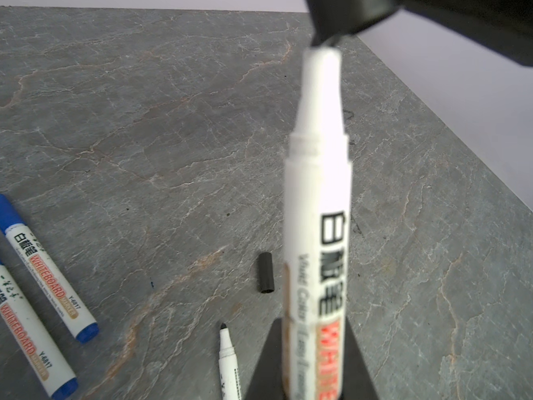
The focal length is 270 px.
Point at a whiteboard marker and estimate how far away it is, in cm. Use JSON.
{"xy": [317, 193], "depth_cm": 4.8}
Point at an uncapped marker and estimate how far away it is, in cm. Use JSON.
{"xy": [226, 363], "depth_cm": 20.9}
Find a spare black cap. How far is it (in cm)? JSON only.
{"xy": [265, 273], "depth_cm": 26.4}
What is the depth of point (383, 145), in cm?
44.8
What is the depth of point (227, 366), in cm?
20.8
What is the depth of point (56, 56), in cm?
32.9
